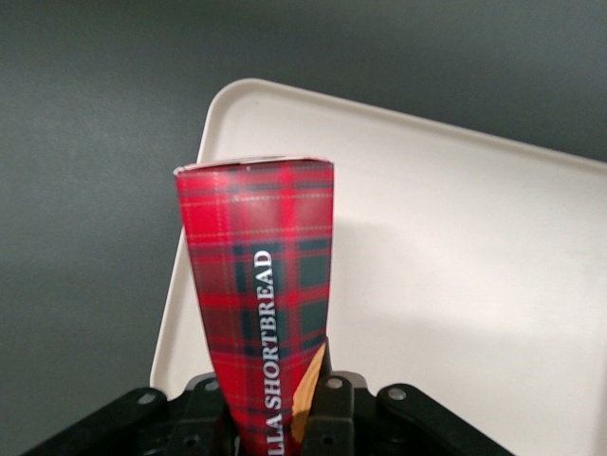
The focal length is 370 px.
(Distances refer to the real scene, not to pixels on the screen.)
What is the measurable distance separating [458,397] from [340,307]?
0.124 meters

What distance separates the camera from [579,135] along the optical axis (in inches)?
12.39

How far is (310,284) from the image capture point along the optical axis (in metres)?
0.109

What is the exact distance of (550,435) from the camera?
12.09 inches

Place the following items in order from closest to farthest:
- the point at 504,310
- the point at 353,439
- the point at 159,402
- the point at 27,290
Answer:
the point at 353,439, the point at 159,402, the point at 27,290, the point at 504,310

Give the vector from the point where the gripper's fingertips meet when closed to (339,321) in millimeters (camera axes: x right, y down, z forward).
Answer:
(38, 18, 128)

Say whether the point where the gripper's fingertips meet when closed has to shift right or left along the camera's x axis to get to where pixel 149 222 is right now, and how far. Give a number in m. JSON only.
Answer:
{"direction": "left", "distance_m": 0.108}

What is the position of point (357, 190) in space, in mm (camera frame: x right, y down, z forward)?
(41, -34, 295)

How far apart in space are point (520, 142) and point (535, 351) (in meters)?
0.176

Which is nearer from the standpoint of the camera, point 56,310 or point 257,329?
point 257,329

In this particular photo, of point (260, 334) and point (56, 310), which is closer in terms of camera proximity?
point (260, 334)

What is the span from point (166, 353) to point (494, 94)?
33.7 centimetres

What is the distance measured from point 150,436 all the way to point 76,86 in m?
0.275

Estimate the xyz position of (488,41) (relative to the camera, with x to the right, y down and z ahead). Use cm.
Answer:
(15.4, -16.2, 30.9)

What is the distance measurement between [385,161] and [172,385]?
0.240 m

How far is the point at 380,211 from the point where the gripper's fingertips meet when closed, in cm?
16.7

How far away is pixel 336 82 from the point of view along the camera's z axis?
29.6 cm

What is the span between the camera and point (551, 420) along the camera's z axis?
0.307 meters

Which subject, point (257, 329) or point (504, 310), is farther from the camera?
point (504, 310)

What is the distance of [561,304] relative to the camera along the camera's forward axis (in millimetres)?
310

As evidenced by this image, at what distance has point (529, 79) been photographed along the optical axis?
31.1cm

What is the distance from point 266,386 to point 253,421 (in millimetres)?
13

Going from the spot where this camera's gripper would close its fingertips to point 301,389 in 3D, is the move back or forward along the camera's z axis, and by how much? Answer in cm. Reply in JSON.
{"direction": "back", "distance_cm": 5.2}

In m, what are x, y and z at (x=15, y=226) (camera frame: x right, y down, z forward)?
(-0.216, -0.005, 0.271)

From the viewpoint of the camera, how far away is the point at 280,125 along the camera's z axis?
290 millimetres

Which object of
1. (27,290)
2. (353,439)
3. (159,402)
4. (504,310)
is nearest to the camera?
(353,439)

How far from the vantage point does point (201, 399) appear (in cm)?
10.9
